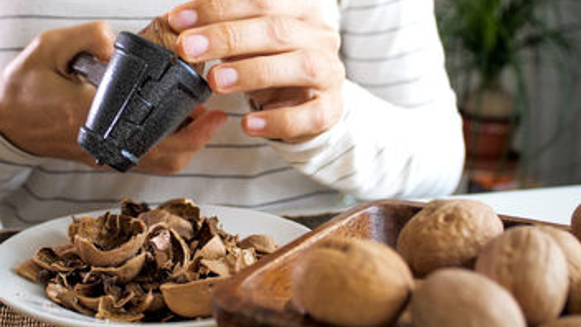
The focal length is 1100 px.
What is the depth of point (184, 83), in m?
0.683
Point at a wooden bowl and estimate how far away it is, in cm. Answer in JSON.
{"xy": [273, 276], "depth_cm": 55.7}
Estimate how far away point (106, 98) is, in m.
0.682
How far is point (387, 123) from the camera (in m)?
0.923
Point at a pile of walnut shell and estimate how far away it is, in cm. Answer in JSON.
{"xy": [144, 261], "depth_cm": 67.4}
